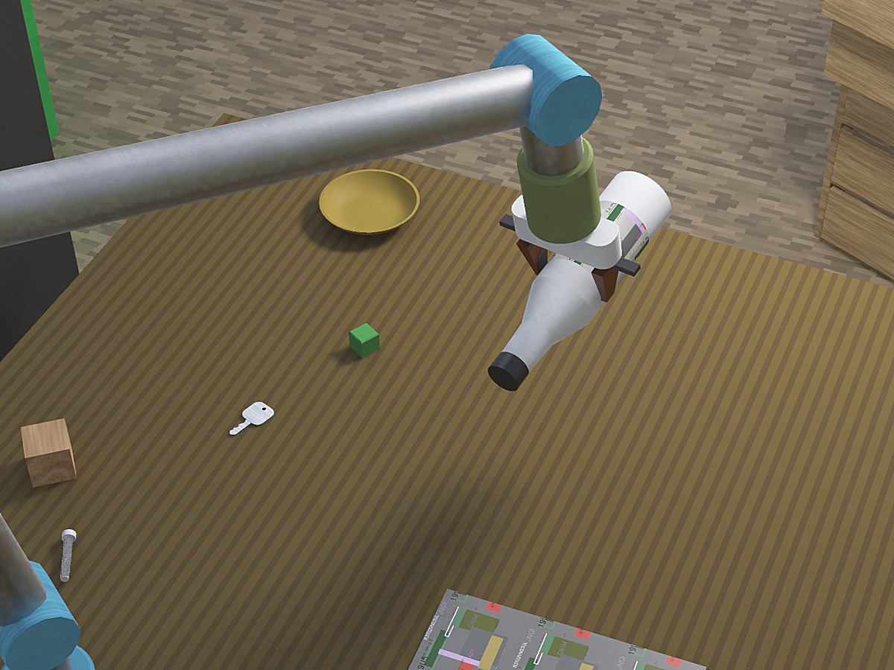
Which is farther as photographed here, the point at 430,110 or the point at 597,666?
the point at 597,666

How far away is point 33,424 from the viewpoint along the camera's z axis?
156.0 centimetres

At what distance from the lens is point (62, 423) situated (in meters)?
1.561

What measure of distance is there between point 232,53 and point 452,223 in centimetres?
185.6

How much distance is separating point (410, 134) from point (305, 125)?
0.083 m

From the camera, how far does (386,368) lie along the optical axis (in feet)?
5.470

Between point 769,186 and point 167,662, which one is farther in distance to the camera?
point 769,186

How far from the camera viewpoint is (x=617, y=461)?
5.162 feet

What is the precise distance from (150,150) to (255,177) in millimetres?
76

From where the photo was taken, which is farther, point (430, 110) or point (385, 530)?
point (385, 530)

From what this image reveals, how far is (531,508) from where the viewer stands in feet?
5.028

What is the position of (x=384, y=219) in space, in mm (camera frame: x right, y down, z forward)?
(-68, -126, 1829)

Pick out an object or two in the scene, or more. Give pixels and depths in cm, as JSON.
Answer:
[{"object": "cube", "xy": [363, 340], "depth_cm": 166.5}, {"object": "bolt", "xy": [66, 558], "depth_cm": 148.4}]

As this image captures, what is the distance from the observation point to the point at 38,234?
1067 millimetres

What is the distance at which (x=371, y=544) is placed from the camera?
1.504 metres

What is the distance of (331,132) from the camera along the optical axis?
116.0cm

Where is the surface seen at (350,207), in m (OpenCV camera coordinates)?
(-0.106, -0.140, 1.845)

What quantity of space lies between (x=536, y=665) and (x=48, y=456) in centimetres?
49.1
